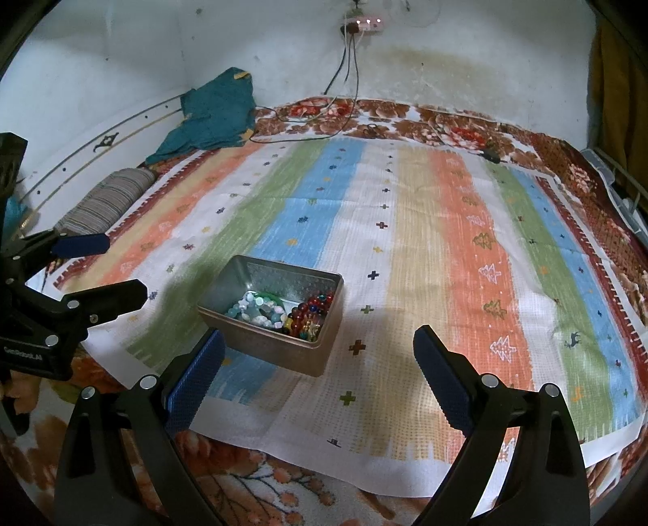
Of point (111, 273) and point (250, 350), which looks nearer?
point (250, 350)

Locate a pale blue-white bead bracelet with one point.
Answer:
(254, 309)

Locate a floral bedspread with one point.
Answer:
[304, 481]

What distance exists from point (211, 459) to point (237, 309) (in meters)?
0.19

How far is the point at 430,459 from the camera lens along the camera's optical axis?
6.20 inches

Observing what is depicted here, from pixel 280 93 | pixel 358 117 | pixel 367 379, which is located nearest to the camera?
pixel 367 379

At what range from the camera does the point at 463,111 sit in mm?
786

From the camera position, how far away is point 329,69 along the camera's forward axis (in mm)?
838

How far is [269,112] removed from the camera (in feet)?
3.15

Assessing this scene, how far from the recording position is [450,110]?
79.9 cm

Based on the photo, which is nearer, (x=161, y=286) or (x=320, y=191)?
(x=161, y=286)

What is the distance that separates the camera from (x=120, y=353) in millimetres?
230

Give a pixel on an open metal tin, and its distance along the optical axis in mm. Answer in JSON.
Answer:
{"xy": [267, 345], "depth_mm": 228}

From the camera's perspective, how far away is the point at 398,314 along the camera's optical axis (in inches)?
11.40

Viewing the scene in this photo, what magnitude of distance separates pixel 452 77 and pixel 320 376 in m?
1.13

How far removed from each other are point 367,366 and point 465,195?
1.451ft

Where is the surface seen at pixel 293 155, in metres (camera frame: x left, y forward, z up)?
(0.085, 0.664, 0.312)

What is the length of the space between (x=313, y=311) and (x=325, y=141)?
0.64 meters

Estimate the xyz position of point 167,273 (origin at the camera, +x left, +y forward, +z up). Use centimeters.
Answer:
(26.4, 36.1, -1.6)

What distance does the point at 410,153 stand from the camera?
0.65 m
